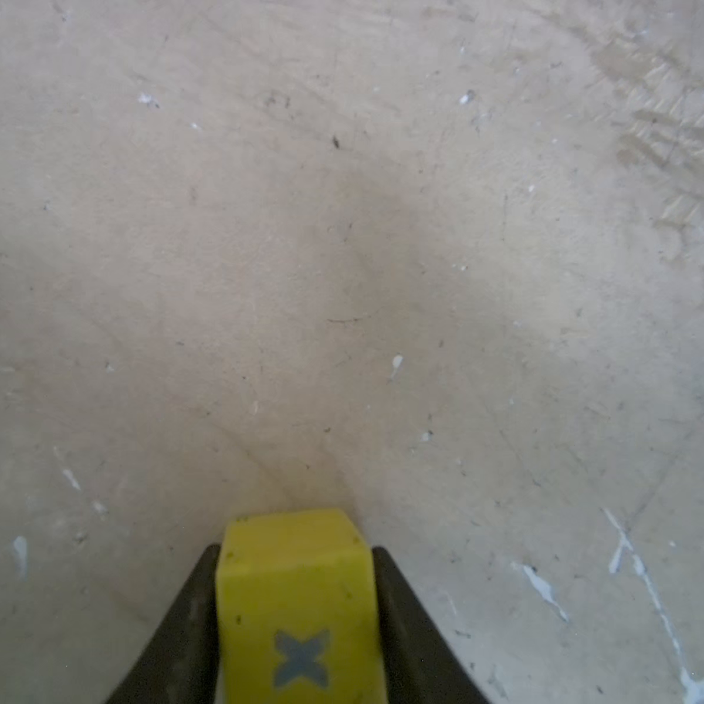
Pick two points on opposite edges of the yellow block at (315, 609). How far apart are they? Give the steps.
Physical span ≈ 2.9 cm
Edges: (218, 618), (376, 604)
Span in the image = √((376 - 218)² + (618 - 604)²) = 159 px
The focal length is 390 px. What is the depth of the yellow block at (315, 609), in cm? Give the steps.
Distance from the camera = focal length × physical span / span in the image = 390 × 2.9 / 159 = 7.1 cm
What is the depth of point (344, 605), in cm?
7.2
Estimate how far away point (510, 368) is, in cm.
11.1
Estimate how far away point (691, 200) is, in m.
0.122
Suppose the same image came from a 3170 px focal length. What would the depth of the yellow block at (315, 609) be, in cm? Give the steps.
Distance from the camera = focal length × physical span / span in the image = 3170 × 2.9 / 159 = 57.8 cm
